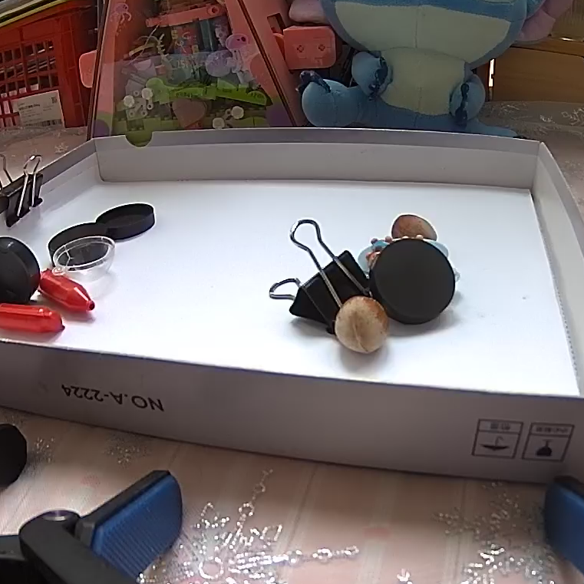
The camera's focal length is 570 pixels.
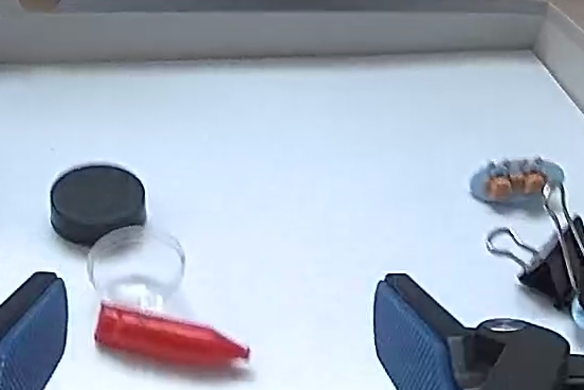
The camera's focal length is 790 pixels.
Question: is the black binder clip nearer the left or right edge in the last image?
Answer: Right.

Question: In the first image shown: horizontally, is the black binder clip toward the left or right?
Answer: Left.

